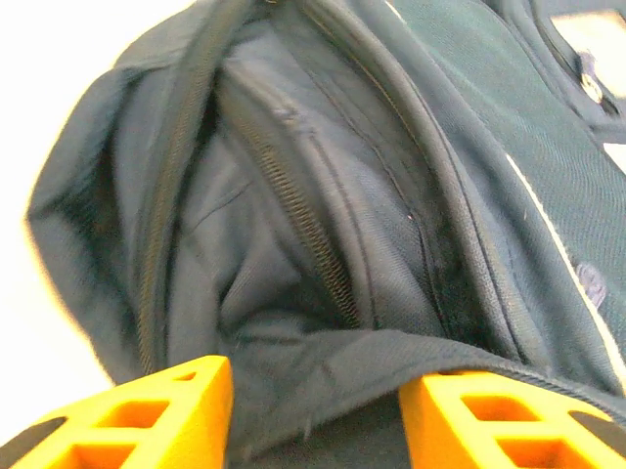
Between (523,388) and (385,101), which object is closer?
(523,388)

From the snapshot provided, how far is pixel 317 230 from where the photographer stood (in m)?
0.096

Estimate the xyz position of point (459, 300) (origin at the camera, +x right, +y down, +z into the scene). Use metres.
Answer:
(0.038, 0.017, 0.096)

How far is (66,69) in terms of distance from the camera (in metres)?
0.192

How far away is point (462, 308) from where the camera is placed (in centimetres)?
9.6

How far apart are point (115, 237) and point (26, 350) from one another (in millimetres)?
64

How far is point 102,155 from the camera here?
131 mm

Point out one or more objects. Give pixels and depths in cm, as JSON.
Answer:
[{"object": "bag", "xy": [391, 195], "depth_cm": 10.0}]

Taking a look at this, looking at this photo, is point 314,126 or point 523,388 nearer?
point 523,388

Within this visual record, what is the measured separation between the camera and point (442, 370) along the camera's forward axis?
7.6cm

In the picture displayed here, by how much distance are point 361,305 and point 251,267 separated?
3.2 cm

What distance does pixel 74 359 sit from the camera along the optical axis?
0.155m

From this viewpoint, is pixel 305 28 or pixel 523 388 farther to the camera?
pixel 305 28

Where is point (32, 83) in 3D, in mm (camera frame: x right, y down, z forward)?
(-134, -72, 183)

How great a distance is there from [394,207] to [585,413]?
0.187 feet

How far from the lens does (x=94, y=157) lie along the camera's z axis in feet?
0.425

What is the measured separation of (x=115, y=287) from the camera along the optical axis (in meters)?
0.137

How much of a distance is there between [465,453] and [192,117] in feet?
0.336
